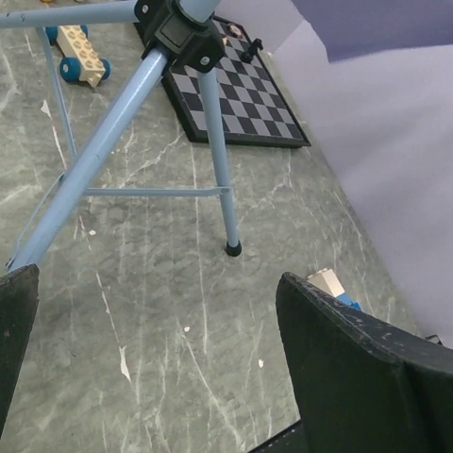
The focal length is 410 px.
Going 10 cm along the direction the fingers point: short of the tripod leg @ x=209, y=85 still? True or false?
True

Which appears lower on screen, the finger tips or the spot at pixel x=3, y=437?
The spot at pixel x=3, y=437

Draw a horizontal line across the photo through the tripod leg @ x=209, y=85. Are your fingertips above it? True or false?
False

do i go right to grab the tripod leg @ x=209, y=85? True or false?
True

